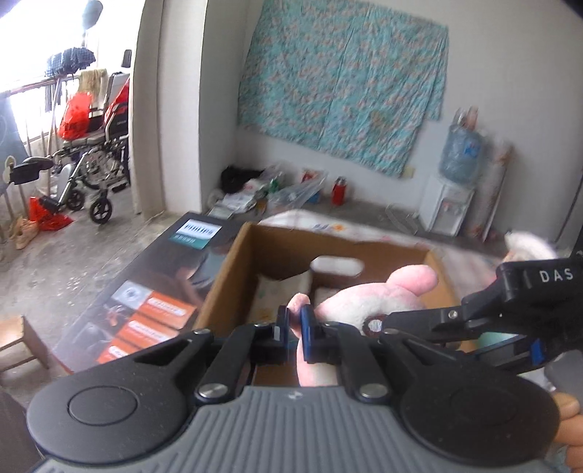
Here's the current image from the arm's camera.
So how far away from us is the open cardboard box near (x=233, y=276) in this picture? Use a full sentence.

The depth of the open cardboard box near (x=233, y=276) is 13.0 in.

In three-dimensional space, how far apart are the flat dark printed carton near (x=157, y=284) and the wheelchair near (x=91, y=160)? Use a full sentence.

Measured in 3D, the distance from the flat dark printed carton near (x=157, y=284) to the wheelchair near (x=91, y=160) is 51.9 in.

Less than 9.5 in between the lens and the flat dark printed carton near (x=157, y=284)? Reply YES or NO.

NO

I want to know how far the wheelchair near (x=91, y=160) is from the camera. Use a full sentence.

Along the camera's viewing axis, the wheelchair near (x=91, y=160) is 48.5 in out.

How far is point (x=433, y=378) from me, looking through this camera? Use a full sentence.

The estimated depth of point (x=433, y=378) from the camera is 2.4 in.

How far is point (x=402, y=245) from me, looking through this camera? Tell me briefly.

The distance between the lens and point (x=402, y=245) is 15.7 in.

